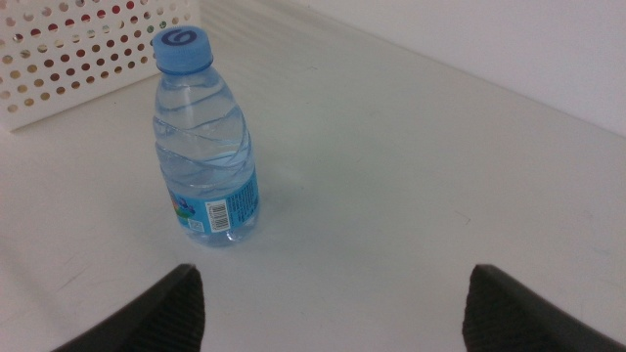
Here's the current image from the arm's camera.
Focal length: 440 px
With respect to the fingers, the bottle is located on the left.
